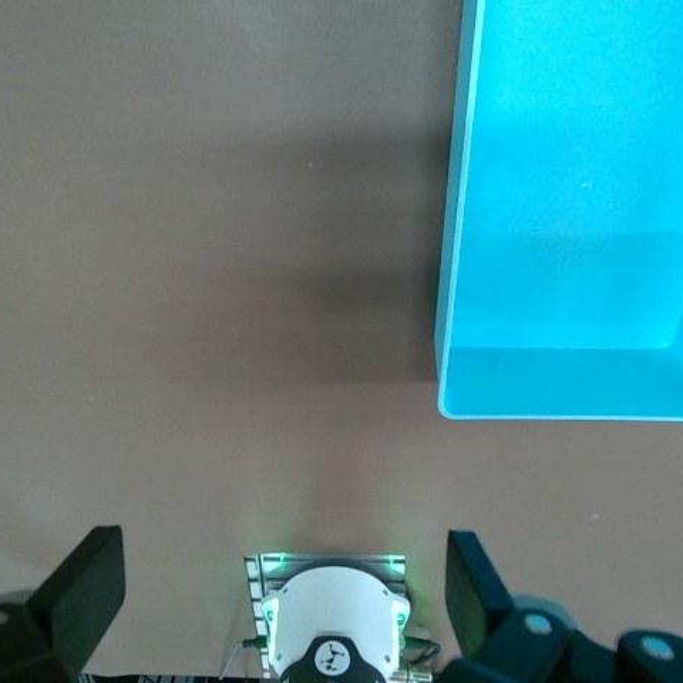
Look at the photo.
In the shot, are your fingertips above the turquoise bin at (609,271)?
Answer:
no
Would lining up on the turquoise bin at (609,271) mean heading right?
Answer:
yes
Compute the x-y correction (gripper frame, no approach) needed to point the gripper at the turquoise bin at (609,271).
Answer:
0.261 meters to the right, 0.086 meters up
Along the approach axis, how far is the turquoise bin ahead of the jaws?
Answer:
0.323 meters
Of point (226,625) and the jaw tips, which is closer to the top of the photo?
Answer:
the jaw tips
